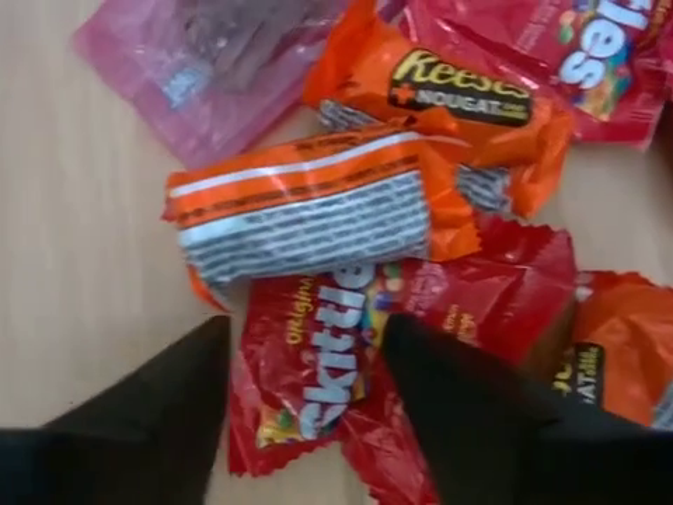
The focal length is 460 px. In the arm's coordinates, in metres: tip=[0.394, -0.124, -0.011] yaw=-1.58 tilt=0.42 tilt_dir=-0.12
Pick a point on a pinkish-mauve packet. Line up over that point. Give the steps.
Pinkish-mauve packet: pixel (212, 51)
Spot straight below the gripper: (320, 337)
Error right in the image ≈ -0.026 m
Error up in the image ≈ 0.066 m
Image right, in the arm's axes = (cos(yaw), sin(yaw)) = (cos(-1.58), sin(-1.58)) = (-0.009, -1.000)
Image up, in the arm's axes = (-sin(yaw), cos(yaw)) = (1.000, -0.009)
Move = error right × image right + error up × image up = -0.026 × (-0.009, -1.000) + 0.066 × (1.000, -0.009) = (0.066, 0.025) m
Goal = tip + move = (0.394, -0.124) + (0.066, 0.025) = (0.460, -0.099) m
Length of the move = √(0.066² + 0.025²) = 0.071 m
Already lined up (within 0.02 m)? 0.071 ≥ 0.02, so no
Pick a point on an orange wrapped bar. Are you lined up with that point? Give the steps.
Orange wrapped bar: pixel (316, 208)
Spot straight below the gripper: (320, 337)
Error right in the image ≈ -0.005 m
Error up in the image ≈ 0.026 m
Image right, in the arm's axes = (cos(yaw), sin(yaw)) = (cos(-1.58), sin(-1.58)) = (-0.009, -1.000)
Image up, in the arm's axes = (-sin(yaw), cos(yaw)) = (1.000, -0.009)
Move = error right × image right + error up × image up = -0.005 × (-0.009, -1.000) + 0.026 × (1.000, -0.009) = (0.026, 0.005) m
Goal = tip + move = (0.394, -0.124) + (0.026, 0.005) = (0.420, -0.119) m
Length of the move = √(0.026² + 0.005²) = 0.026 m
Lined up (within 0.02 m)? 0.026 ≥ 0.02, so no
